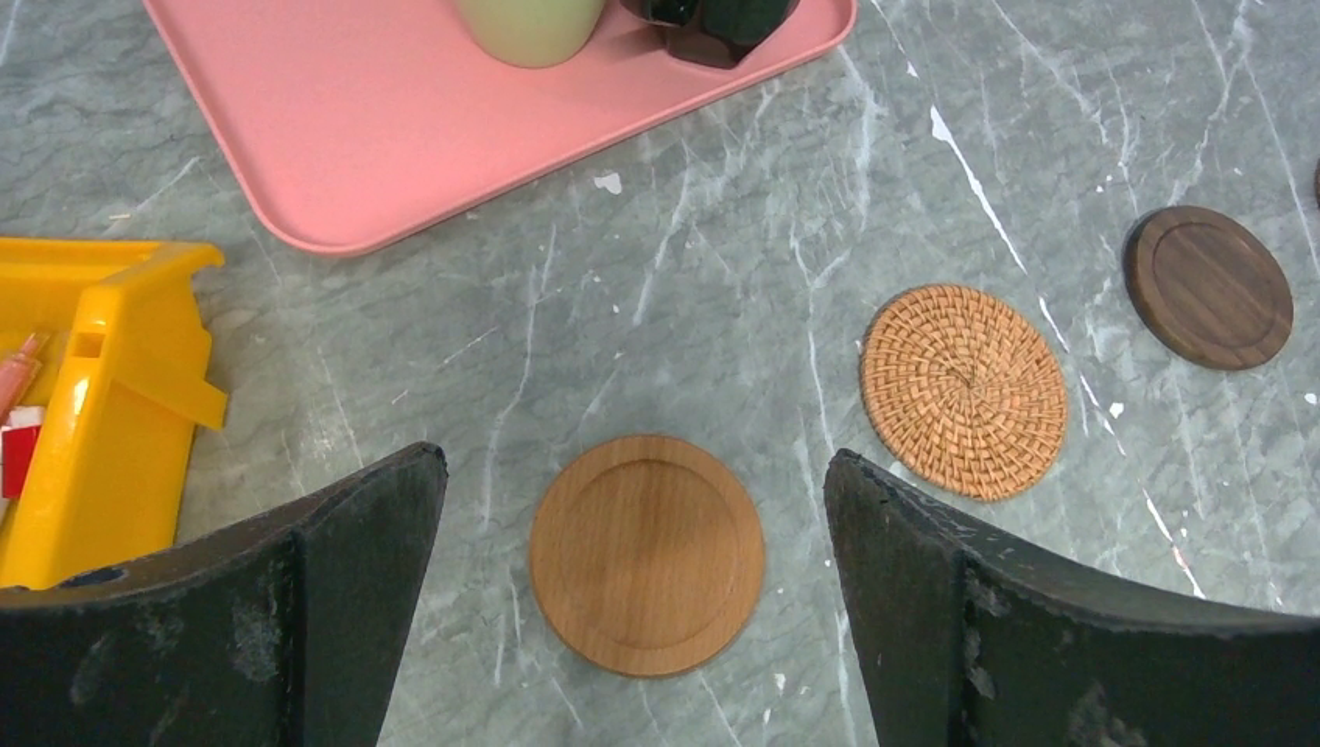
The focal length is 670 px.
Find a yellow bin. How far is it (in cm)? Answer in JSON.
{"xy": [98, 291], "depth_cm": 18.2}
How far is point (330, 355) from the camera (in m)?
0.265
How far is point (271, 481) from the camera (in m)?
0.248
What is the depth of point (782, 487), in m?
0.277
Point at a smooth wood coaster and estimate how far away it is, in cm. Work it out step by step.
Position in the image: (648, 545)
Edge pixels: (646, 436), (646, 676)
Apparent size = 676 - 436 = 240 px
True size ≈ 8.8 cm
Distance from the camera = focal length × true size / apparent size = 670 × 8.8 / 240 = 24.6 cm
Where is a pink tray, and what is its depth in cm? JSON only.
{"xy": [377, 128], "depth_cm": 29.4}
